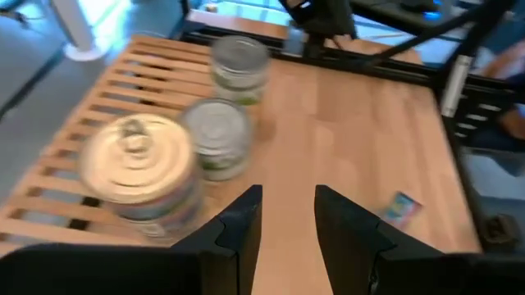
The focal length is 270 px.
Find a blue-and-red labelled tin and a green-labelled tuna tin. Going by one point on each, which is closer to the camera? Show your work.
Blue-and-red labelled tin: at (404, 207), depth: about 44.8 cm
Green-labelled tuna tin: at (239, 53), depth: about 37.6 cm
Comparison: 37.6 < 44.8
Closer to the camera: green-labelled tuna tin
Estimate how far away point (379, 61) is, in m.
0.73
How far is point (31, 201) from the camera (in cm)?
29.3
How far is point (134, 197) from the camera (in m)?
0.20
